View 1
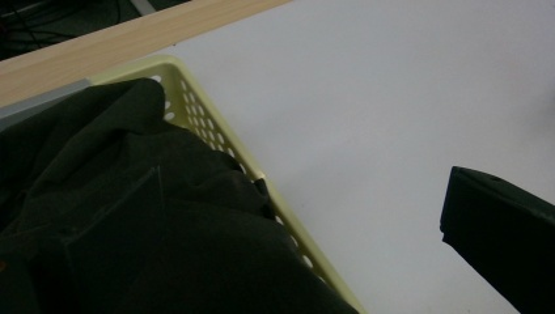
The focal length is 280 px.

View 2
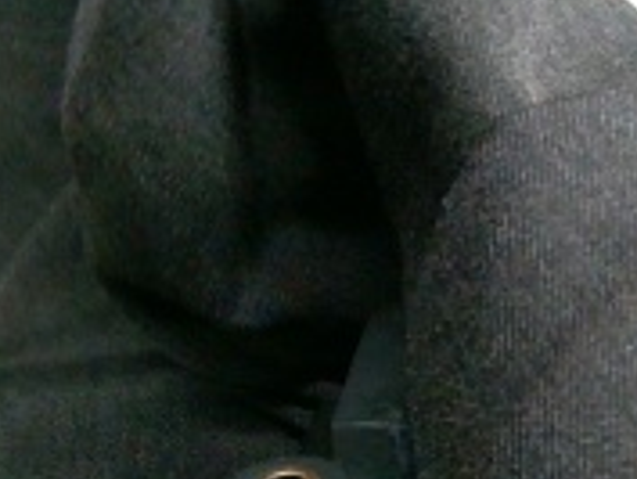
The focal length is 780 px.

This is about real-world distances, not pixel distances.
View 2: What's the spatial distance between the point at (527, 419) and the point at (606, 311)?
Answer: 1.1 centimetres
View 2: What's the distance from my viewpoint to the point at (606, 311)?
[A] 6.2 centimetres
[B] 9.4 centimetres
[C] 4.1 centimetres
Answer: A
